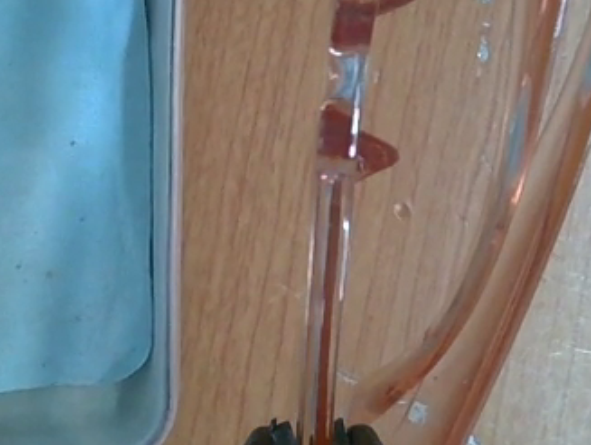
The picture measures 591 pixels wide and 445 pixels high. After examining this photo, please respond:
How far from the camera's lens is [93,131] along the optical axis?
0.160m

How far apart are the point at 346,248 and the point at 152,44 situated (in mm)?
67

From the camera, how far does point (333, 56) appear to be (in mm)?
174

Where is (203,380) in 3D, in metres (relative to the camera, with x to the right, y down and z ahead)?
(-0.022, 0.038, 0.170)

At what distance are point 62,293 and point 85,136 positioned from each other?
0.036 meters

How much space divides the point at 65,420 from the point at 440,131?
112mm

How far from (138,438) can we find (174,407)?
10 millimetres

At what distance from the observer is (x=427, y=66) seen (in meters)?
0.178

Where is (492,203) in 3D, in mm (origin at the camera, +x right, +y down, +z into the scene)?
(51, -5, 182)

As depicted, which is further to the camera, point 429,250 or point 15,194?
point 429,250

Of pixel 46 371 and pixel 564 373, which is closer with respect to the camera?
pixel 46 371

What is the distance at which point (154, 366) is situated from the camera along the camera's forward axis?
0.159m

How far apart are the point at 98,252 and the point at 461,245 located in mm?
89

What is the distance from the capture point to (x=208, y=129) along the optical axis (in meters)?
0.169

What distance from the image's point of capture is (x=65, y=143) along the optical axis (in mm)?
158

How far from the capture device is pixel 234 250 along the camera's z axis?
17.1cm

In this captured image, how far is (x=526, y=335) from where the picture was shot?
7.22 inches

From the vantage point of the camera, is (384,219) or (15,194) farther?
(384,219)

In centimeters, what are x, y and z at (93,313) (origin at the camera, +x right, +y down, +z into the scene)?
(-4.6, 2.1, 16.0)

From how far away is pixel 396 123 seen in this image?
17.7cm
